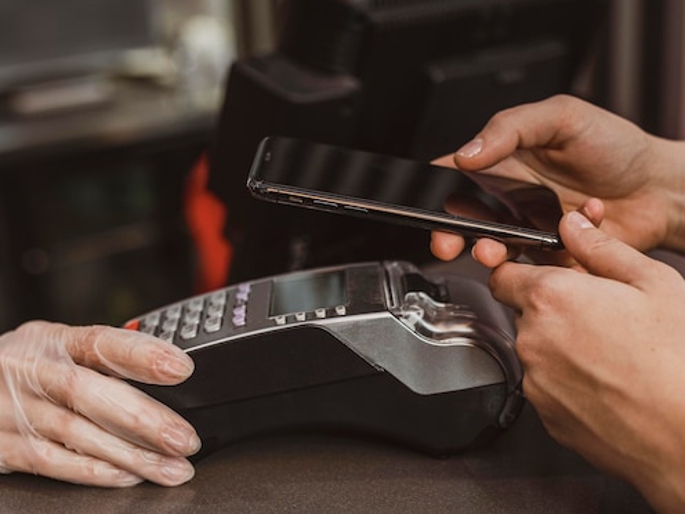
Does the card payment terminal surpass 20 cm in width? No
What distance separates the card payment terminal from the camera? Round it. Tell me briefly. About 70 cm.
longest dimension the card payment terminal
Round it. Tell me briefly. Looks like 18 cm.
Where along the depth axis is the black smartphone, counting from the camera? Round it. Tell me briefly. About 73 cm from the camera.
